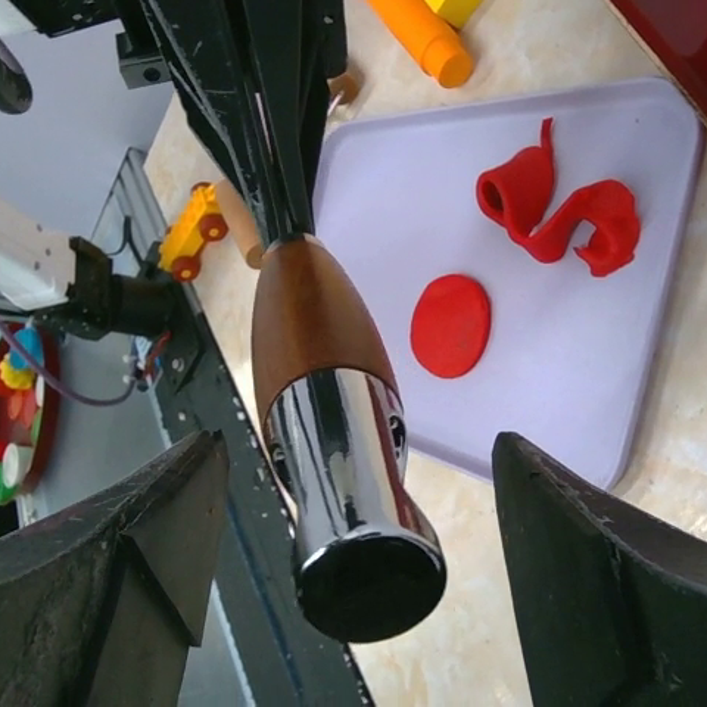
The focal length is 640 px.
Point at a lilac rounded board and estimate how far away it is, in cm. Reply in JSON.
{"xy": [553, 386], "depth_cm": 34.5}
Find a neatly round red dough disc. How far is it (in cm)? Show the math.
Position in the image: (452, 308)
Edge pixels: (434, 375), (467, 277)
Size in the image = sqrt((467 - 434)^2 + (375 - 277)^2) = 103 px
True size ≈ 6.4 cm
Distance from the camera = focal length * true size / size in the image = 640 * 6.4 / 103 = 39.8 cm
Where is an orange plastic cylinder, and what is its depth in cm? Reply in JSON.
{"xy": [417, 28], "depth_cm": 42.1}
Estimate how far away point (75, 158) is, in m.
0.860
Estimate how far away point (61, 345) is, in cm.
97.4
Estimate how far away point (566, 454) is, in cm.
33.4
